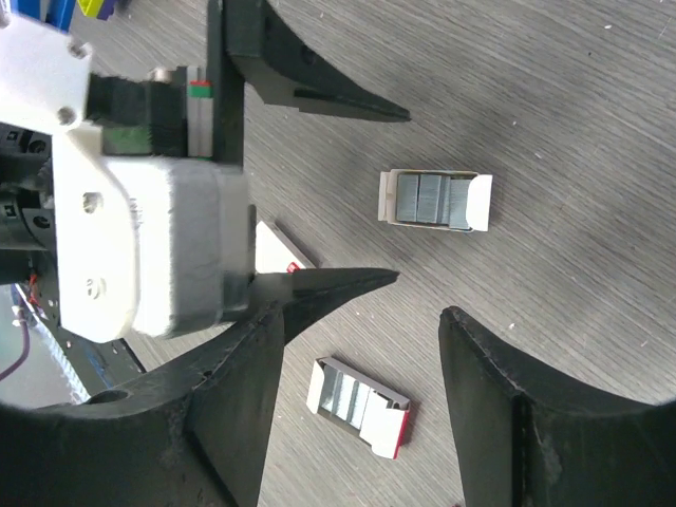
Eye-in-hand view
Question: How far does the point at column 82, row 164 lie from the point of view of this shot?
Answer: 14.0cm

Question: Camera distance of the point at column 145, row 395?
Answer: 7.5cm

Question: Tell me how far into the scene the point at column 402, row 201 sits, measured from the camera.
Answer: 26.6cm

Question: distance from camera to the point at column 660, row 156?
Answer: 19.5cm

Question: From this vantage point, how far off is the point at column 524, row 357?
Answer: 9.5cm

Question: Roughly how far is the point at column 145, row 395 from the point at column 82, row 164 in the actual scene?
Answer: 9.3cm

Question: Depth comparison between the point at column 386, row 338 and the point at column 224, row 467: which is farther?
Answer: the point at column 386, row 338

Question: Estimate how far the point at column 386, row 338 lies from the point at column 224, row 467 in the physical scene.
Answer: 21.2cm

